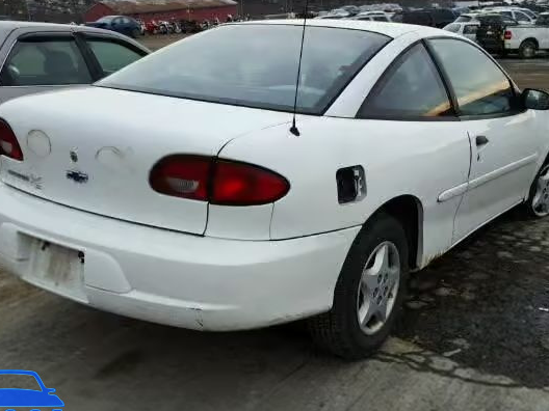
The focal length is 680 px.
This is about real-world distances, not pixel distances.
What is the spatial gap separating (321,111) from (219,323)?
99 centimetres

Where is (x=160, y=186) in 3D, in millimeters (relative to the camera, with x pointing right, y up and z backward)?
(-418, 70, -2494)

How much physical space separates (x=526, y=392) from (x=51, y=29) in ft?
14.2

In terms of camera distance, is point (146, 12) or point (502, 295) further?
point (146, 12)

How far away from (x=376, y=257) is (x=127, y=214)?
1.11m

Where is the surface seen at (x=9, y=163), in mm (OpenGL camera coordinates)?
(-1183, 188, -3036)

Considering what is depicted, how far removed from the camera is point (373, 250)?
9.51ft

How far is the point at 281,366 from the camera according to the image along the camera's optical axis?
9.91 feet

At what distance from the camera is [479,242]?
461cm

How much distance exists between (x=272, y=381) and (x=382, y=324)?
590 millimetres

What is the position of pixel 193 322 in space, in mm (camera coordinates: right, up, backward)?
(-288, -419, -2429)

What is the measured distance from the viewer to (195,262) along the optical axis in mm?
2375

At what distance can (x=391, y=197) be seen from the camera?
2.91 metres

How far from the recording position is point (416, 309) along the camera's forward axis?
3596mm

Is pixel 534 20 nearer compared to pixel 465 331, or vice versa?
pixel 465 331

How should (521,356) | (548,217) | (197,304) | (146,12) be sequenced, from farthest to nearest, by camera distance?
1. (146,12)
2. (548,217)
3. (521,356)
4. (197,304)

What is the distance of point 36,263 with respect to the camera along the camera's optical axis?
273 centimetres

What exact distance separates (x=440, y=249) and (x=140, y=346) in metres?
1.58

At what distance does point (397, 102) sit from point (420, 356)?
1.18 meters

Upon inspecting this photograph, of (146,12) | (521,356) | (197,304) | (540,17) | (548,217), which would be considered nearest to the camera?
(197,304)

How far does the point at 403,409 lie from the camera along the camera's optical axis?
2.69m

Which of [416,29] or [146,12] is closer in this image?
[416,29]

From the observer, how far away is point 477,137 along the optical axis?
363 cm
